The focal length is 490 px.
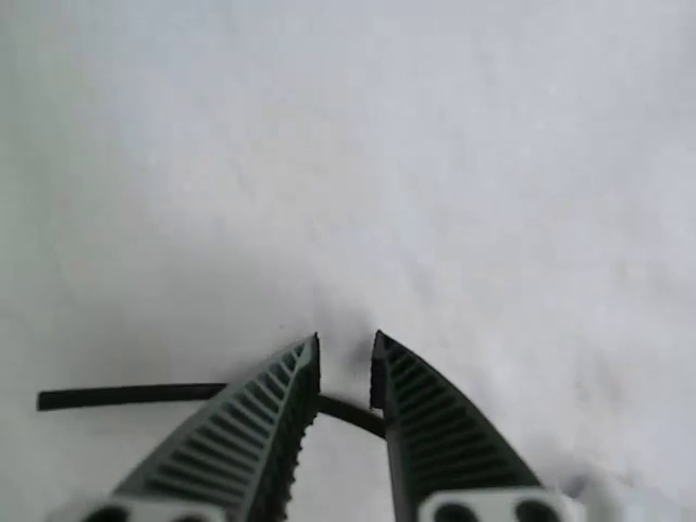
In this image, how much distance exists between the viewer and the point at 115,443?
0.139 m

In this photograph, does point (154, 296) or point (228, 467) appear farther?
point (154, 296)

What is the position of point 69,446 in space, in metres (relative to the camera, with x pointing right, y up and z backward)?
(-0.076, -0.055, -0.141)

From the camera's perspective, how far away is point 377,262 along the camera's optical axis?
0.418 ft

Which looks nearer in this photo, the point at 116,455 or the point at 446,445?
the point at 446,445

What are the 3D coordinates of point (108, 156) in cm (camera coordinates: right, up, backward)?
(-5.5, 2.4, -11.9)

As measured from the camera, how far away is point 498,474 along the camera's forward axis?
8.3 cm

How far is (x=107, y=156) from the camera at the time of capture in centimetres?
11.9

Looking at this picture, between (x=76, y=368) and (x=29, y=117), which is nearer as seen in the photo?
(x=29, y=117)

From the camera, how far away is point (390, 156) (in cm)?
11.9

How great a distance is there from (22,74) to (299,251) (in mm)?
76

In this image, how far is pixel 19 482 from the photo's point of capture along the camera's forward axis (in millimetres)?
146

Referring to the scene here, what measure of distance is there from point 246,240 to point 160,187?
24 millimetres

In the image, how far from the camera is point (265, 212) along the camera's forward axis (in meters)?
0.123

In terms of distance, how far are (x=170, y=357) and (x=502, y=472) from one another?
0.091 metres

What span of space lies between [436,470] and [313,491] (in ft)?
0.233

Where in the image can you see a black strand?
(132, 397)

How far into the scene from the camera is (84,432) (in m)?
0.139
